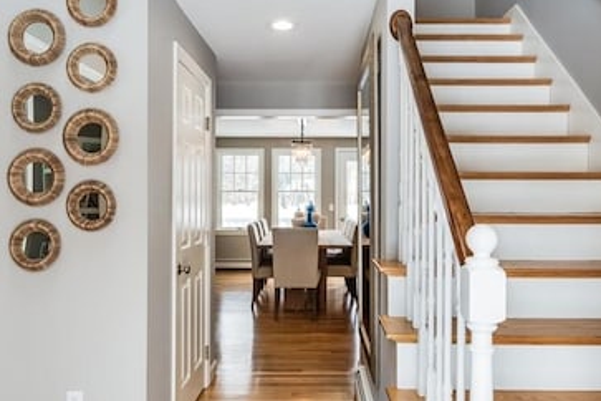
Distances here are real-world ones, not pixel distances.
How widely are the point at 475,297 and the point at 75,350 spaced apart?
2.07 m

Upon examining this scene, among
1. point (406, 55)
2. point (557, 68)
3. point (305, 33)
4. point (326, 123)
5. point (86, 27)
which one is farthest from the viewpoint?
point (326, 123)

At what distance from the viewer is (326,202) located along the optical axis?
10625 mm

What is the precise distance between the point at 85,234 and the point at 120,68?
73 centimetres

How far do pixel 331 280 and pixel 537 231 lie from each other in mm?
6986

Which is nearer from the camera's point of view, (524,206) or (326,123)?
(524,206)

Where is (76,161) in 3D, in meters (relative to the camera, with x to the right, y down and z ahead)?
(-0.96, -0.17, 2.65)

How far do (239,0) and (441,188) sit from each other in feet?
6.61

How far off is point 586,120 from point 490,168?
53cm

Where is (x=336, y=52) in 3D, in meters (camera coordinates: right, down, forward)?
(0.27, -1.08, 4.40)

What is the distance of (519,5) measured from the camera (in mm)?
3842

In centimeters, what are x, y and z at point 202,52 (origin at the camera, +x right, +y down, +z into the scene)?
(-65, -99, 405)

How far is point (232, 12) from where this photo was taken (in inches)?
134

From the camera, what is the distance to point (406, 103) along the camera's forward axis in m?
2.31

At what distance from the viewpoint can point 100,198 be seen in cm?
266

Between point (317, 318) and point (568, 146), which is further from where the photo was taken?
point (317, 318)

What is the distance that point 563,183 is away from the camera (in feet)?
8.57

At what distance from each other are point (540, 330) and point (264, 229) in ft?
22.8

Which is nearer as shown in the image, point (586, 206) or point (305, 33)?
point (586, 206)

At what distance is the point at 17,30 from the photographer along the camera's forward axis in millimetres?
2631

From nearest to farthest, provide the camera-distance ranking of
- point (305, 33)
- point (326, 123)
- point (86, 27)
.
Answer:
point (86, 27), point (305, 33), point (326, 123)

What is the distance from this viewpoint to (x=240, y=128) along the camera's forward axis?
1002cm

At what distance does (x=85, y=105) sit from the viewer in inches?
105
